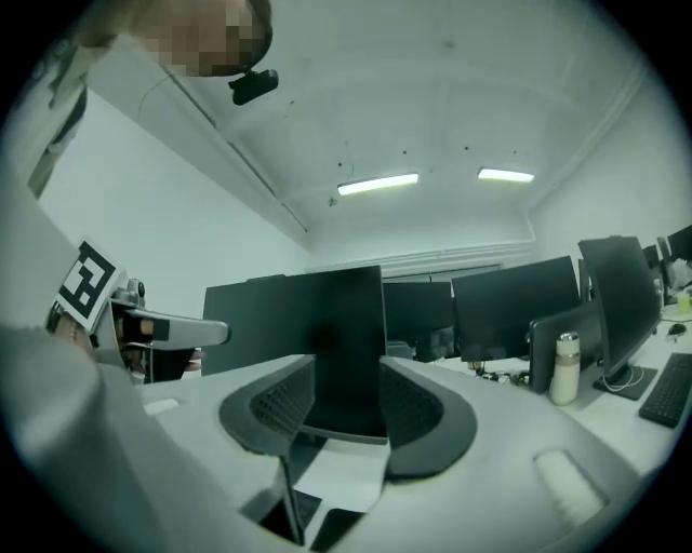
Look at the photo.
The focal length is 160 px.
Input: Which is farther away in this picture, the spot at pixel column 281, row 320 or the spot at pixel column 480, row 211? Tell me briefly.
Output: The spot at pixel column 480, row 211 lies farther out.
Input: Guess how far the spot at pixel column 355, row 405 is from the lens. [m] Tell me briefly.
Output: Its depth is about 0.24 m.
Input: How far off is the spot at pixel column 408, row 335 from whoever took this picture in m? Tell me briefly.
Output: The depth is 0.67 m.
